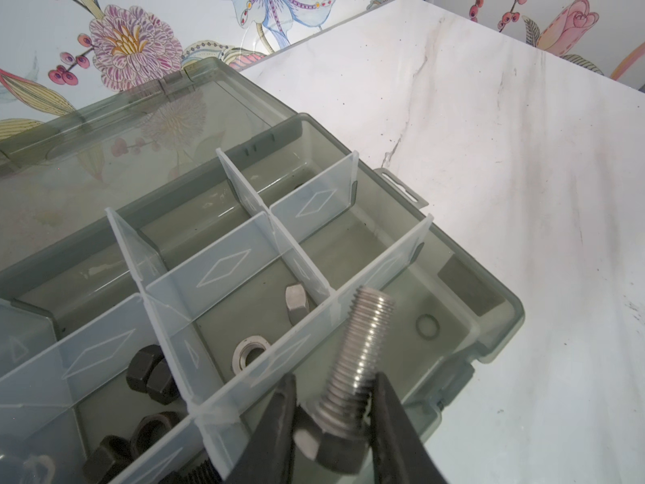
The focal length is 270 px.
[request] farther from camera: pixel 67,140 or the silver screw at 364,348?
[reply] pixel 67,140
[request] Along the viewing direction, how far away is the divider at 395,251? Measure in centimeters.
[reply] 15.0
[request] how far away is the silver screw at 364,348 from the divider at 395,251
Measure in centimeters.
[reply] 7.5
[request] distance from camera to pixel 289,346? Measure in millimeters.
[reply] 135
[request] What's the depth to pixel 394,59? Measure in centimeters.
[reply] 33.9
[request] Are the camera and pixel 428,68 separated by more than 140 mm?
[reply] Yes
